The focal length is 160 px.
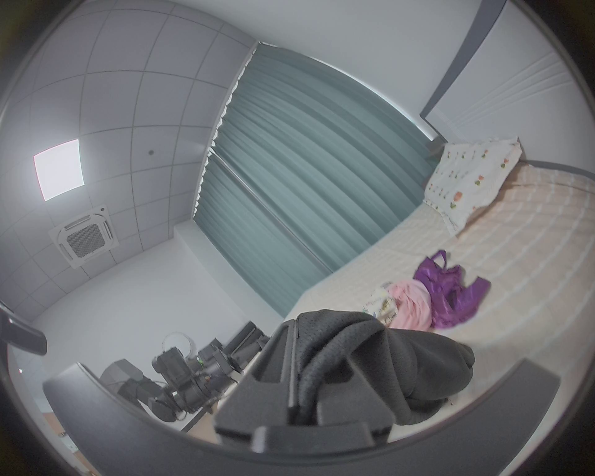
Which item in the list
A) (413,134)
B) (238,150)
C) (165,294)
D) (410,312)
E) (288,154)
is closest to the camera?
(410,312)

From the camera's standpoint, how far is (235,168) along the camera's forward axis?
203.5 centimetres

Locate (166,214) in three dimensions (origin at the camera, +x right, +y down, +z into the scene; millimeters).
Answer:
(-2355, -420, 2398)

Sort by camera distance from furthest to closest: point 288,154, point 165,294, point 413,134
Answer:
point 165,294, point 288,154, point 413,134

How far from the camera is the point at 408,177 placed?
3.991 feet

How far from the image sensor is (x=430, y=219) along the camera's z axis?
0.709 meters

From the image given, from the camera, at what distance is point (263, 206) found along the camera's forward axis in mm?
2072

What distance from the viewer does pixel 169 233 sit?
2782mm

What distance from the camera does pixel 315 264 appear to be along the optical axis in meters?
2.041

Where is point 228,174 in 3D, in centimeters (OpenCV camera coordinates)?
(-99.3, -93.3, 213.9)

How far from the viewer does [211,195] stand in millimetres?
2512

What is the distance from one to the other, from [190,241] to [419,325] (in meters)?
3.451

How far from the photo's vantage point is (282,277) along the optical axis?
2.466 metres

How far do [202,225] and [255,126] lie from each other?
7.286ft

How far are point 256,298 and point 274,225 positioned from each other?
1611 millimetres

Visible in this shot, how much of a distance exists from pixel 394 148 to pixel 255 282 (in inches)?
113.11

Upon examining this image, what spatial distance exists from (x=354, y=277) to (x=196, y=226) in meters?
3.244

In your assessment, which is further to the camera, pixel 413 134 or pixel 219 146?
pixel 219 146

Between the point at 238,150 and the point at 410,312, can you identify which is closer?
the point at 410,312

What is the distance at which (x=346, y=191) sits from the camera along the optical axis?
5.006ft

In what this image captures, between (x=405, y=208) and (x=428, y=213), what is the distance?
617 millimetres

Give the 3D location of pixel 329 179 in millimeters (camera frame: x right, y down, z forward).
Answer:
(333, -592, 1554)

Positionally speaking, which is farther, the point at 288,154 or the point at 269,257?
the point at 269,257
